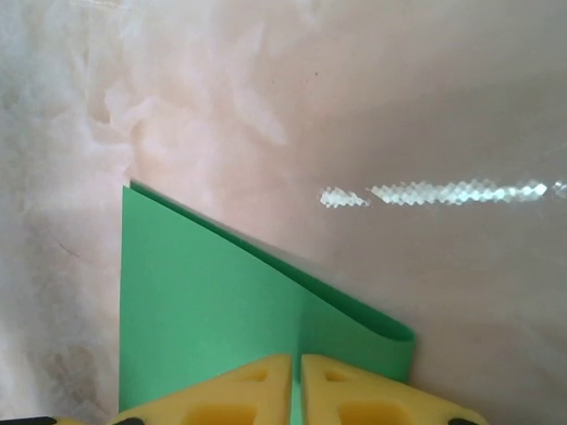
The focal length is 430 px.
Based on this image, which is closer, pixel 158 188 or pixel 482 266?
pixel 482 266

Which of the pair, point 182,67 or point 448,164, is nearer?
point 448,164

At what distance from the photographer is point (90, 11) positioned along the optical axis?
130 mm

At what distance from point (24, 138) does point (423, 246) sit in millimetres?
168

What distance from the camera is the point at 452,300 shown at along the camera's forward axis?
2.81 inches

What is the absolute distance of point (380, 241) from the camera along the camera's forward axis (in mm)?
79

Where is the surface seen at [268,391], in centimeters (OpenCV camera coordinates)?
(-0.3, 3.0, 7.2)

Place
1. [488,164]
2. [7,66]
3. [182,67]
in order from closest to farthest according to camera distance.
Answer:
[488,164]
[182,67]
[7,66]

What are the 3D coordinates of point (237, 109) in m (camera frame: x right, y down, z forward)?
(-0.010, -0.023, 0.097)

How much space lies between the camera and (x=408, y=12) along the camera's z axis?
6.9cm

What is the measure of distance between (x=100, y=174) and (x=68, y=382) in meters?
0.101

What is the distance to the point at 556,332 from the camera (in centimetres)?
6.2

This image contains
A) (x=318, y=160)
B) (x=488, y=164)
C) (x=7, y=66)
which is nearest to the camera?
(x=488, y=164)

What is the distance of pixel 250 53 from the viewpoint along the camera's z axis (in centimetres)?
9.2

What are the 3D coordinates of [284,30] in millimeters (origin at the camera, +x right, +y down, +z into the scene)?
(0, -37, 86)

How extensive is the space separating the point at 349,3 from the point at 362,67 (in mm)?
12

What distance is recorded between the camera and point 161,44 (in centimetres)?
11.0

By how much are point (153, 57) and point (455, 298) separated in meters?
0.094

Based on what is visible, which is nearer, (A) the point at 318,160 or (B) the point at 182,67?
(A) the point at 318,160

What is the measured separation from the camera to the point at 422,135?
0.232ft

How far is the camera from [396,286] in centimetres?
7.8

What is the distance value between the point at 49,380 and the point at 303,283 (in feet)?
0.542
